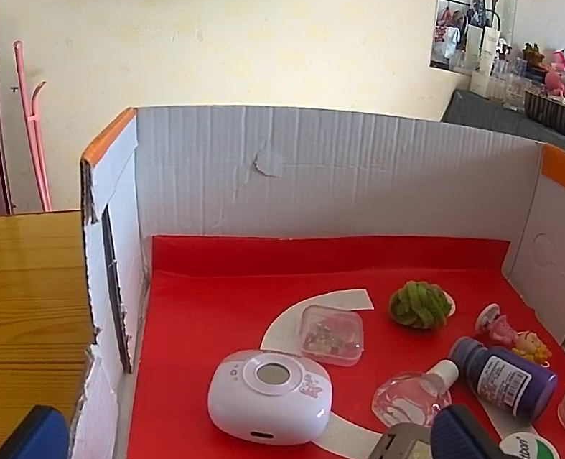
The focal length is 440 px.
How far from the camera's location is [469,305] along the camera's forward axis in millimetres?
265

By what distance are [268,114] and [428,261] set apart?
0.147m

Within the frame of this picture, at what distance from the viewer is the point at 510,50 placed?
1.160 metres

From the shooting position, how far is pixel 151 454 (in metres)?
0.149

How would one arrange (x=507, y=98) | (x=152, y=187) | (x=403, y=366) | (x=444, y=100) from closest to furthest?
(x=403, y=366)
(x=152, y=187)
(x=507, y=98)
(x=444, y=100)

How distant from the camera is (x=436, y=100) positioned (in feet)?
4.131

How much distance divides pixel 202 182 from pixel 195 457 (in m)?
0.151

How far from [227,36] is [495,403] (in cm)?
109.5

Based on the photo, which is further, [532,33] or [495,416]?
[532,33]

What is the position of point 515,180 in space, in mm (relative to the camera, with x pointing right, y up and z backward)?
(163, 38, -277)

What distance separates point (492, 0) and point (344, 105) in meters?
0.613

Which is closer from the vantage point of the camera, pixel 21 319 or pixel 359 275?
pixel 21 319

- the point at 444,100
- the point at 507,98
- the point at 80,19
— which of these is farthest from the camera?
the point at 444,100

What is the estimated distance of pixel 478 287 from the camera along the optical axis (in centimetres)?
28.4

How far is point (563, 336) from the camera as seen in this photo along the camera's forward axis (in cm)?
23.6

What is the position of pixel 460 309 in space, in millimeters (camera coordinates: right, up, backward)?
(114, -48, -261)

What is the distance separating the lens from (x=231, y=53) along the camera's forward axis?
43.11 inches

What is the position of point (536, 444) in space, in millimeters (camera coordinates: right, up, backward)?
(111, -87, -149)

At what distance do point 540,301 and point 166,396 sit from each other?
9.82 inches

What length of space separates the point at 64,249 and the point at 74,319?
0.089 m

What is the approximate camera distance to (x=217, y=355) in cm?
20.6

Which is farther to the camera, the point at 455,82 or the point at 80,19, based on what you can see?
the point at 455,82

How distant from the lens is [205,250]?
26.0 centimetres
